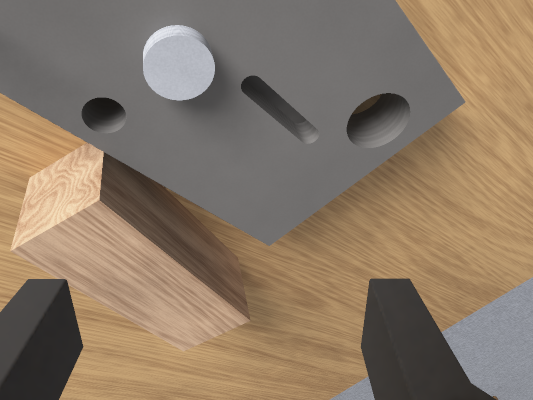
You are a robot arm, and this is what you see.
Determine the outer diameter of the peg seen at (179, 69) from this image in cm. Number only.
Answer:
2.5
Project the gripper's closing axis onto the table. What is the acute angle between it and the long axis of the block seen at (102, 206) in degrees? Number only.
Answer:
62
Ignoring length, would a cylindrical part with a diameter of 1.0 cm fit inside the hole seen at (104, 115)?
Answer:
Yes
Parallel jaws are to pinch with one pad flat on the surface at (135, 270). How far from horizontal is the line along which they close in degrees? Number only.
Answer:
90
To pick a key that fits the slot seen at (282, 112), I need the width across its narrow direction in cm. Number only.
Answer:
0.9
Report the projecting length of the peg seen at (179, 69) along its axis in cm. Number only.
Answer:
0.8
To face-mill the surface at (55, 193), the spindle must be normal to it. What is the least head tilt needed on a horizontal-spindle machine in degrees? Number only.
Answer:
0
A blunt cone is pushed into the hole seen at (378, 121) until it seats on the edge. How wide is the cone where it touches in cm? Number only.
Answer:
2.9
